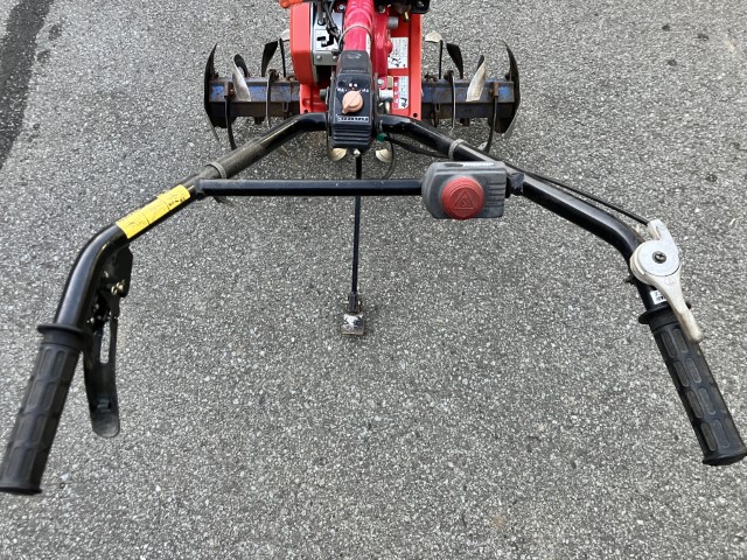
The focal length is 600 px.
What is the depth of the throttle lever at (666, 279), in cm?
58.0
